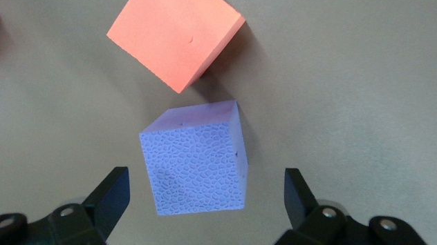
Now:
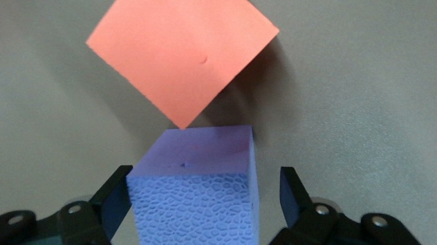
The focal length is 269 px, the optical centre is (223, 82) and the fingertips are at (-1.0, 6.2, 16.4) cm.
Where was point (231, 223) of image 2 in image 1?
[219, 163]
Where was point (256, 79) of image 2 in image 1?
[236, 62]
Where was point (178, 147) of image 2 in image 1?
[178, 116]
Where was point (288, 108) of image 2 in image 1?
[263, 83]
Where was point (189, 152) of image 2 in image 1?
[186, 117]
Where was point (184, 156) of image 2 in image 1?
[182, 119]
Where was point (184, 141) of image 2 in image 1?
[183, 113]
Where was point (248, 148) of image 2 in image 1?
[231, 111]
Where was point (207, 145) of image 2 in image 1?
[200, 113]
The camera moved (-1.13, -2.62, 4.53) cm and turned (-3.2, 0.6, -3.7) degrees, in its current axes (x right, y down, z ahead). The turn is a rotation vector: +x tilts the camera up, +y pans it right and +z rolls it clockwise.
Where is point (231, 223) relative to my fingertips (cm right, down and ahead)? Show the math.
In image 1: (219, 163)
Lens distortion: small
Without the rotation = (219, 163) rotated by (3.2, -0.6, 3.7) degrees = (212, 146)
Shift in y = 146 - 223 = -77 px
Pixels from centre = 146 - 82 = 64 px
Depth = (focal length * move down - pixels from centre * move ahead) / shift = (269 * (-2.62) - 64 * 4.53) / (-77) = (-704.78 - 289.92) / (-77) = -994.7 / (-77) = 12.9 cm
Right of the camera = (x - centre x) * depth / focal length = (231 - 223) * 12.9 / 269 = 0.4 cm
Down from the camera = (y - centre y) * depth / focal length = (223 - 82) * 12.9 / 269 = 6.8 cm
Offset = (right, down, depth) - fingertips = (0.4, 6.8, 12.9) - (-1.0, 6.2, 16.4) = (1.4, 0.6, -3.5) cm
Is that point where the fingertips would close? maybe
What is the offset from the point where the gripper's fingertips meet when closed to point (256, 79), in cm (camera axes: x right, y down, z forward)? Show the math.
In image 1: (236, 62)
Lens distortion: small
Without the rotation = (236, 62) rotated by (3.2, -0.6, 3.7) degrees = (235, 48)
Shift in y = 48 - 79 = -31 px
Pixels from centre = 48 - 82 = -34 px
Depth = (focal length * move down - pixels from centre * move ahead) / shift = (269 * (-2.62) - (-34) * 4.53) / (-31) = (-704.78 - (-154.02)) / (-31) = -550.76 / (-31) = 17.8 cm
Right of the camera = (x - centre x) * depth / focal length = (256 - 223) * 17.8 / 269 = 2.2 cm
Down from the camera = (y - centre y) * depth / focal length = (79 - 82) * 17.8 / 269 = -0.2 cm
Offset = (right, down, depth) - fingertips = (2.2, -0.2, 17.8) - (-1.0, 6.2, 16.4) = (3.2, -6.4, 1.4) cm
Is that point where the fingertips would close? no
